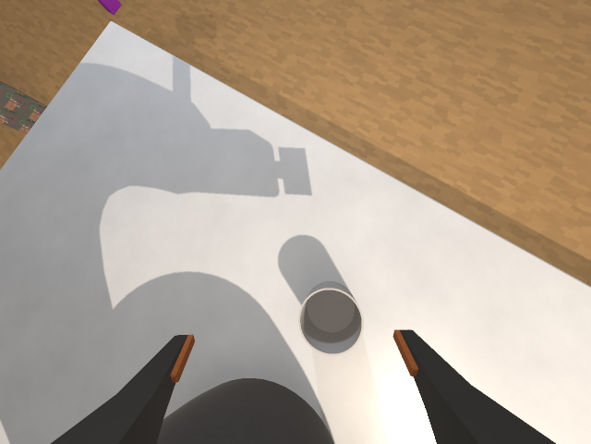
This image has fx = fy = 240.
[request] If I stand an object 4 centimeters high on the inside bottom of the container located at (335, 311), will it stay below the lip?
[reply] Yes
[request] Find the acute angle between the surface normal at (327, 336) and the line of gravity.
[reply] 89 degrees
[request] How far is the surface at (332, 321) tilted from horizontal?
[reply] 0 degrees
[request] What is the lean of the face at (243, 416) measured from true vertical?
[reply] 3 degrees
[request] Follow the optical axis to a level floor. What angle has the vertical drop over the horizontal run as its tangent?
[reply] 78 degrees
